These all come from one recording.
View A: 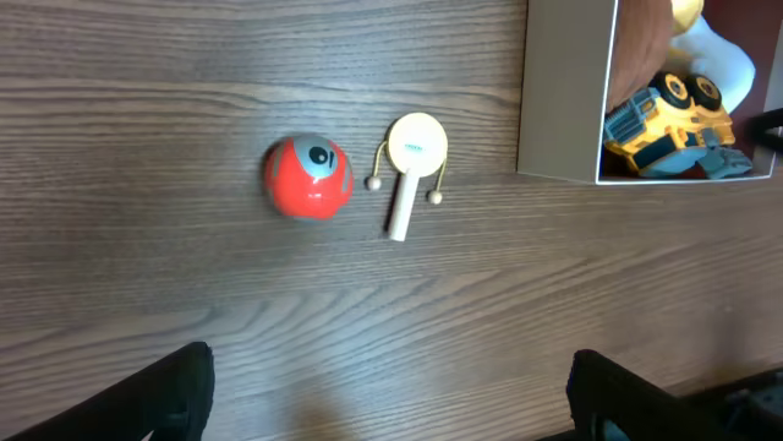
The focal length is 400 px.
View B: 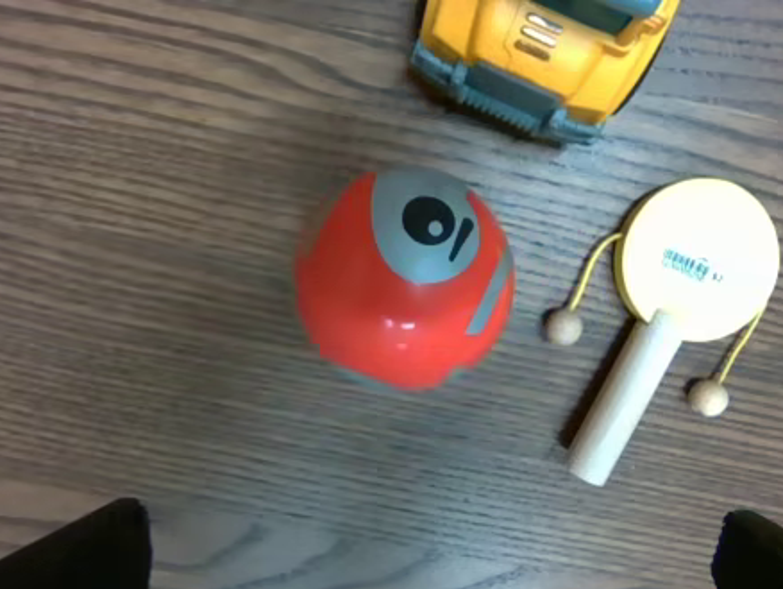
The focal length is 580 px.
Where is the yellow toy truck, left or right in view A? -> right
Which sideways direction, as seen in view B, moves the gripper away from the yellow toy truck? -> left
